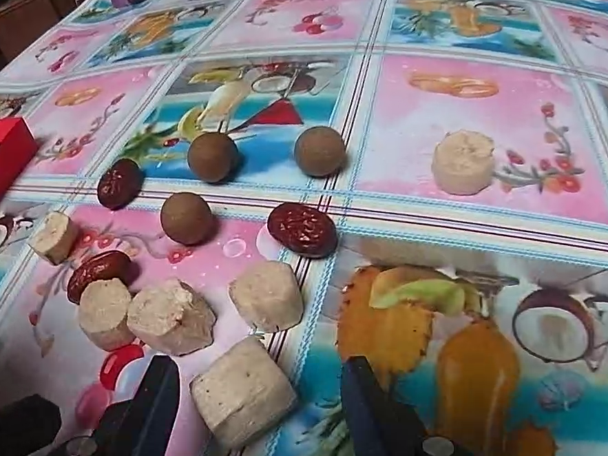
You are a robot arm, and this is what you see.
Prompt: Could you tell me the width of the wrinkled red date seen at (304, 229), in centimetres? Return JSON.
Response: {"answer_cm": 1.8}

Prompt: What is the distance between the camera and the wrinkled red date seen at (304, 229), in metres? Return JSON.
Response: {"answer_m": 0.155}

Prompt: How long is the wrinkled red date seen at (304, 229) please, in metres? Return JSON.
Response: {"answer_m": 0.029}

